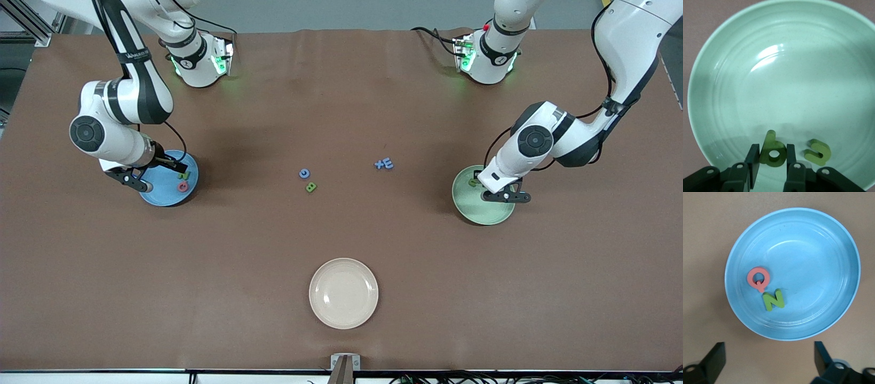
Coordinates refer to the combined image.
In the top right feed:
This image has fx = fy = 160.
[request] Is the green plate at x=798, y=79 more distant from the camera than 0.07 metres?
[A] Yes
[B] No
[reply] [A] Yes
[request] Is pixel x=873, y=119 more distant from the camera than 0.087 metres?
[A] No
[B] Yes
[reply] [B] Yes
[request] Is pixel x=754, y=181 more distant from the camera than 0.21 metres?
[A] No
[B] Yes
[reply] [A] No
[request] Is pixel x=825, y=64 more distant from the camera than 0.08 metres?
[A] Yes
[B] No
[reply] [A] Yes
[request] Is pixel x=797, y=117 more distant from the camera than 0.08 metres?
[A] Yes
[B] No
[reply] [A] Yes
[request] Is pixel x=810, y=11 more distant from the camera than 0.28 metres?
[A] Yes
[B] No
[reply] [B] No
